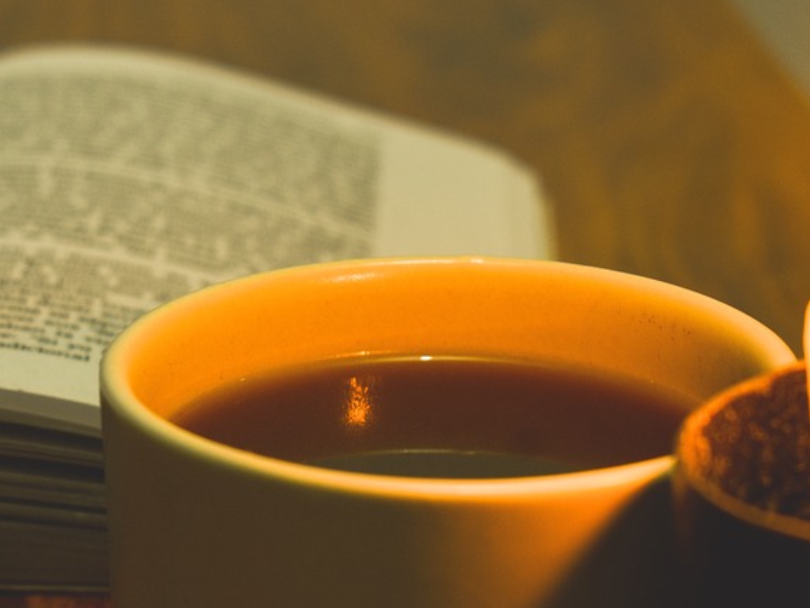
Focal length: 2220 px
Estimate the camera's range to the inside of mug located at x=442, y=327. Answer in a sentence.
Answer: The distance from the camera to the inside of mug located at x=442, y=327 is 0.334 metres.
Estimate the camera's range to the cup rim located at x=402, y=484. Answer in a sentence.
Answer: The distance from the camera to the cup rim located at x=402, y=484 is 0.267 metres.
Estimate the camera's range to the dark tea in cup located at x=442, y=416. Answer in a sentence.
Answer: The distance from the camera to the dark tea in cup located at x=442, y=416 is 0.326 metres.
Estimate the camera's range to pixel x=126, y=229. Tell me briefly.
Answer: The distance from the camera to pixel x=126, y=229 is 0.470 metres.
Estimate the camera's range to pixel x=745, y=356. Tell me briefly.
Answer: The distance from the camera to pixel x=745, y=356 is 0.298 metres.
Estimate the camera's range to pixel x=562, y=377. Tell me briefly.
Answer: The distance from the camera to pixel x=562, y=377 is 0.328 metres.
